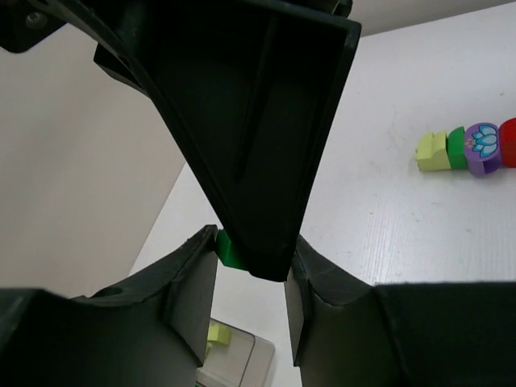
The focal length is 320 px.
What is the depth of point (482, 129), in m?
0.413
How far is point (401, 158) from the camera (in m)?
0.495
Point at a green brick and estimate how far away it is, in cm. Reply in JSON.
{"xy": [455, 137], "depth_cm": 42.9}
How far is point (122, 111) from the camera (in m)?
0.612
